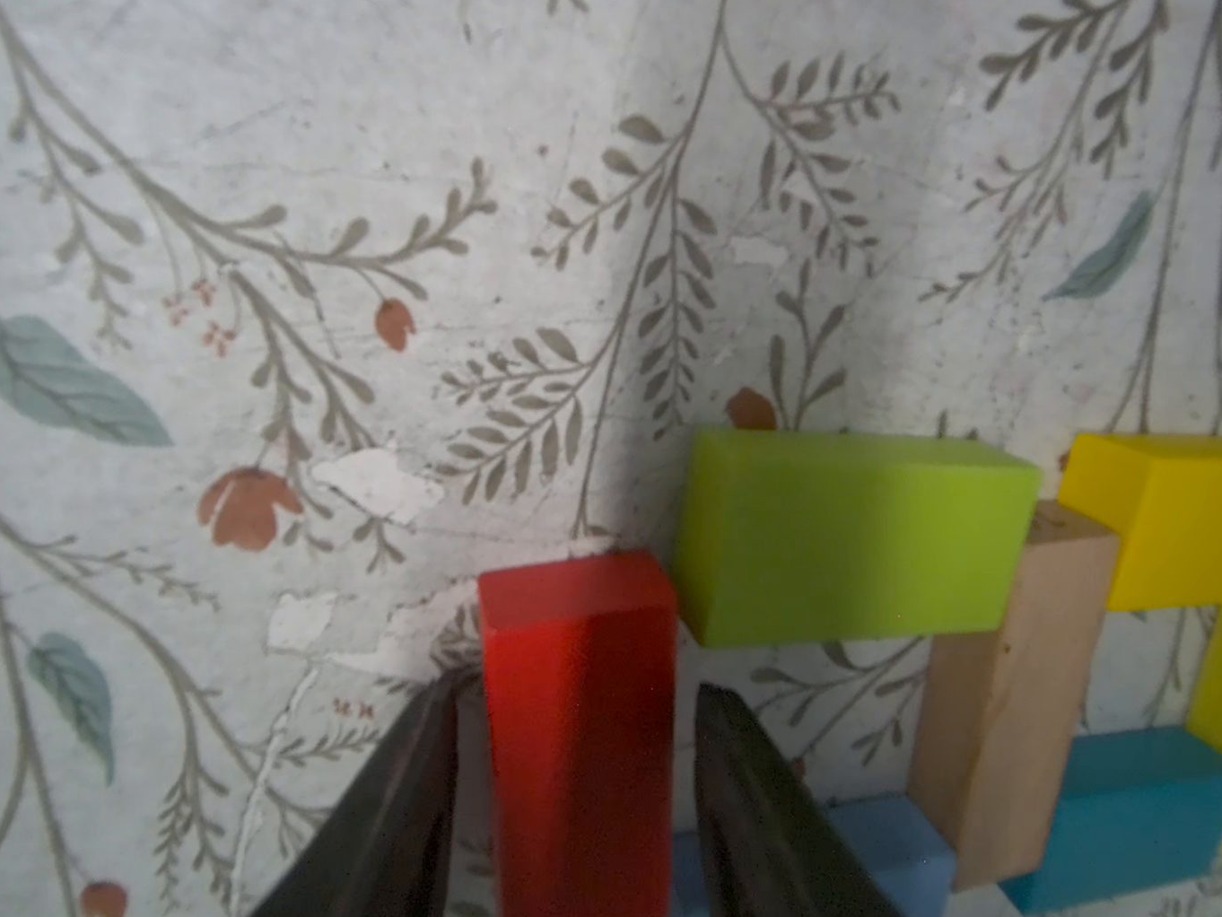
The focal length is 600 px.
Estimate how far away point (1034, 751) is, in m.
0.122
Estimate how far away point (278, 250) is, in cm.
8.1
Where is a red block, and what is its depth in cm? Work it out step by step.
Location: (577, 764)
Opposite edges: (491, 748), (672, 738)
Apparent span = √((672 − 491)² + (748 − 738)²) = 181 px
Physical span ≈ 2.8 cm
Distance = focal length × physical span / apparent span = 600 × 2.8 / 181 = 9.3 cm
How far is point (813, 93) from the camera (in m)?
0.094
